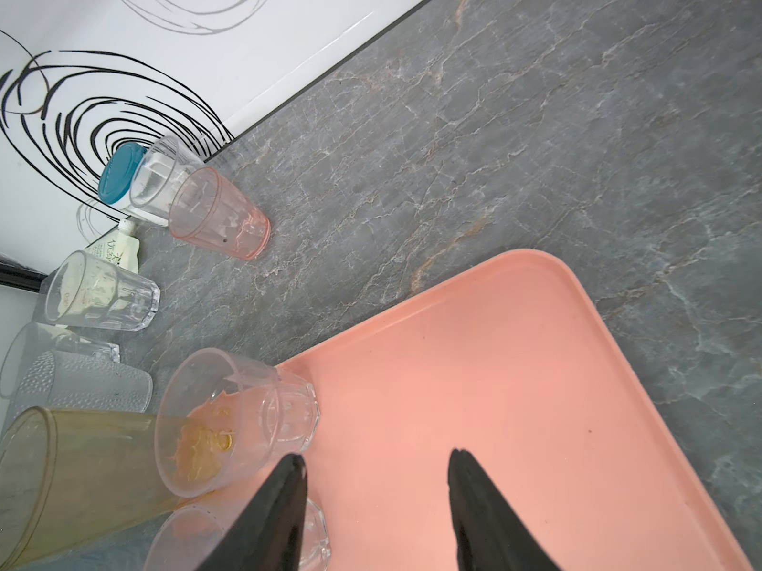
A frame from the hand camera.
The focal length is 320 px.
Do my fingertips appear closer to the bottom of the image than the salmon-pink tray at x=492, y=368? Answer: Yes.
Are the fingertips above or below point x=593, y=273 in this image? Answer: In the image, the fingertips are below point x=593, y=273.
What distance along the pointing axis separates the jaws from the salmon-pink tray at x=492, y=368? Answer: Approx. 4.2 inches.
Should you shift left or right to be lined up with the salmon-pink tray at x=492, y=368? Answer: Going by the photo, right.
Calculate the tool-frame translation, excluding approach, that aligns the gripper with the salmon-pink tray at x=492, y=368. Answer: You'd move 3.2 inches right and 2.3 inches down.
